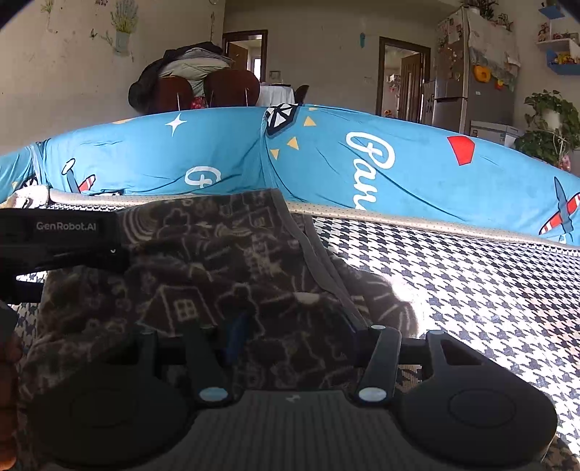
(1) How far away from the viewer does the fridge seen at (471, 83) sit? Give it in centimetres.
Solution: 151.5
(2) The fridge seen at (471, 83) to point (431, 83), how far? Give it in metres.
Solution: 0.783
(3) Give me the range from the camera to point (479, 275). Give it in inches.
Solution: 11.0
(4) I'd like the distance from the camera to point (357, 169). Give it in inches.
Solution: 16.4
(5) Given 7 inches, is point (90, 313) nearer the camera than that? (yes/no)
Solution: Yes.
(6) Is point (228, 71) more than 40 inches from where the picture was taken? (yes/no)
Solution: Yes.
